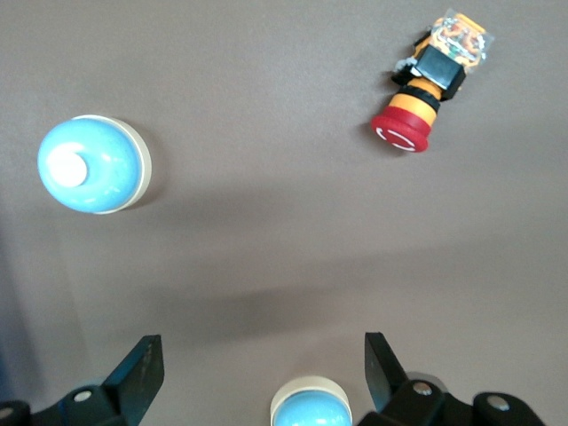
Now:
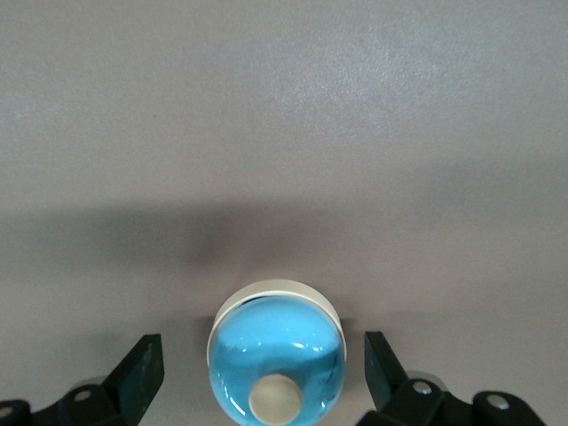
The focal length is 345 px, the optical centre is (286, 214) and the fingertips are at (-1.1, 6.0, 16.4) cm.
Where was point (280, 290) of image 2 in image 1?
[310, 386]
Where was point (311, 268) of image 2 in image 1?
[328, 368]
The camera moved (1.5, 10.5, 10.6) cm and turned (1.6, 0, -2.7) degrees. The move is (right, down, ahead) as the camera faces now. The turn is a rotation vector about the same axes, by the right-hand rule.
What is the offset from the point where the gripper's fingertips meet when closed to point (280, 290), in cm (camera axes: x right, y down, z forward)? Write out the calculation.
Match in image 1: (310, 386)
Lens distortion: small
With the camera's turn undone = (310, 386) rotated by (-1.6, 0, 2.7) degrees = (302, 399)
Shift in y = 399 - 290 = 109 px
Pixels from centre = 399 - 214 = 185 px
Depth = (focal length * move down - pixels from centre * move ahead) / shift = (345 * 10.5 - 185 * 10.6) / 109 = (3622.5 - 1961) / 109 = 1661.5 / 109 = 15.2 cm
Right of the camera = (x - centre x) * depth / focal length = (280 - 286) * 15.2 / 345 = -0.3 cm
Down from the camera = (y - centre y) * depth / focal length = (290 - 214) * 15.2 / 345 = 3.3 cm
Offset = (right, down, depth) - fingertips = (-0.3, 3.3, 15.2) - (-1.1, 6.0, 16.4) = (0.8, -2.7, -1.2) cm
Would the fingertips close on that exact spot? no
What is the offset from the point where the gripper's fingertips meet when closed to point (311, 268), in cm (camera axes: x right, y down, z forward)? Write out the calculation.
Match in image 1: (328, 368)
Lens distortion: small
With the camera's turn undone = (328, 368) rotated by (-1.6, 0, 2.7) degrees = (321, 382)
Shift in y = 382 - 268 = 114 px
Pixels from centre = 382 - 214 = 168 px
Depth = (focal length * move down - pixels from centre * move ahead) / shift = (345 * 10.5 - 168 * 10.6) / 114 = (3622.5 - 1780.8) / 114 = 1841.7 / 114 = 16.2 cm
Right of the camera = (x - centre x) * depth / focal length = (311 - 286) * 16.2 / 345 = 1.2 cm
Down from the camera = (y - centre y) * depth / focal length = (268 - 214) * 16.2 / 345 = 2.5 cm
Offset = (right, down, depth) - fingertips = (1.2, 2.5, 16.2) - (-1.1, 6.0, 16.4) = (2.3, -3.5, -0.2) cm
Would the fingertips close on that exact spot? no
